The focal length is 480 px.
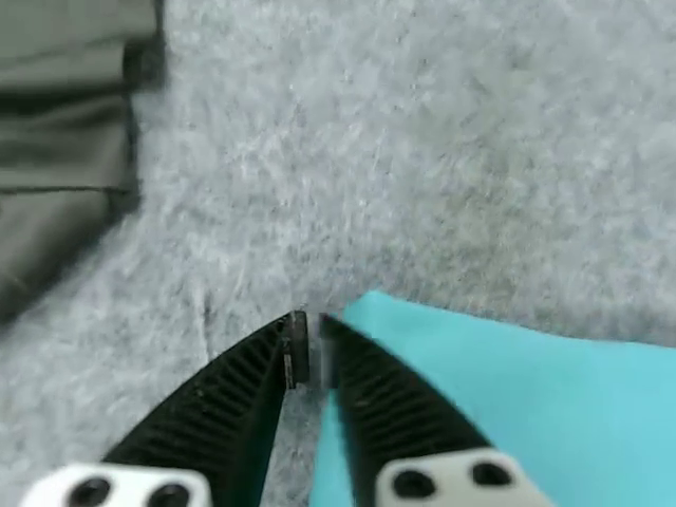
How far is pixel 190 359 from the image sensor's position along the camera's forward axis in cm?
13.4

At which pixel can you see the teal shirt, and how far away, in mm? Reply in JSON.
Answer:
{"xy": [528, 401], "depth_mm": 142}

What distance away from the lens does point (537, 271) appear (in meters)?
0.151

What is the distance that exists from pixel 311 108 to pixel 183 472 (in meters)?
0.104

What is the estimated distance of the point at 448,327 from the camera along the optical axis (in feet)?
0.448

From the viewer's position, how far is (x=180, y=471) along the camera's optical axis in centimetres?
7.4

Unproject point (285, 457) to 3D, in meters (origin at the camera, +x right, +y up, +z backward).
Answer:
(-0.011, -0.059, -0.136)

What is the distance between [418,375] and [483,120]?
88 millimetres

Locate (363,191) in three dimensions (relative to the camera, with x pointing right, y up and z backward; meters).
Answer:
(0.011, 0.017, -0.144)

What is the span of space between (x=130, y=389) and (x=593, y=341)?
13.5cm

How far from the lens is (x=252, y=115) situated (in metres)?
0.140

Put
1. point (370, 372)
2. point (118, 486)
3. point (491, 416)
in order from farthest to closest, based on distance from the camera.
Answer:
point (491, 416), point (370, 372), point (118, 486)

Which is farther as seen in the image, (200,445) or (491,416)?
(491,416)

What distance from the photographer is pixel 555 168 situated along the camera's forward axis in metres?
0.154

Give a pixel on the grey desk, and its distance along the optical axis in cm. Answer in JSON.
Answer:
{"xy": [423, 138], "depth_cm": 14.7}

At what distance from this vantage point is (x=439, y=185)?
0.483ft

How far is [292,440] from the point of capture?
137mm

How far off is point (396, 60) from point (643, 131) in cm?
8.7
